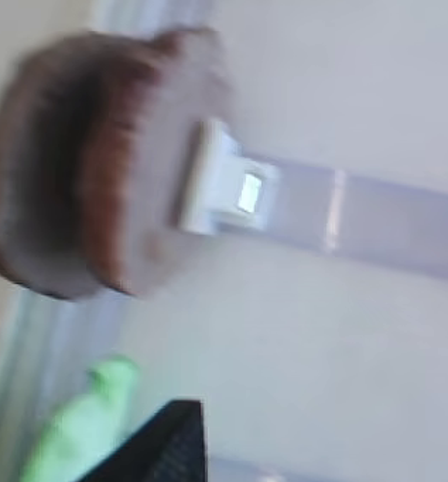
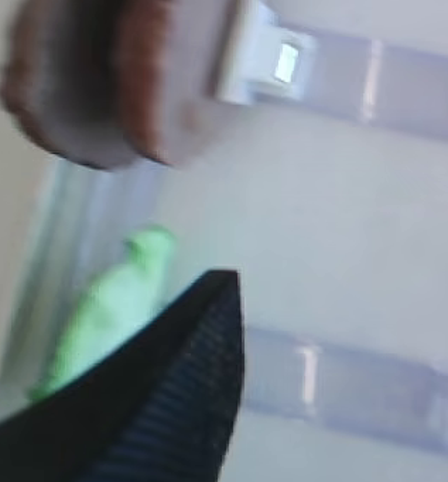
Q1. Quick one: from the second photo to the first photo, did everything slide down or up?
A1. down

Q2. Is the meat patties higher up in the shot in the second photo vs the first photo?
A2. yes

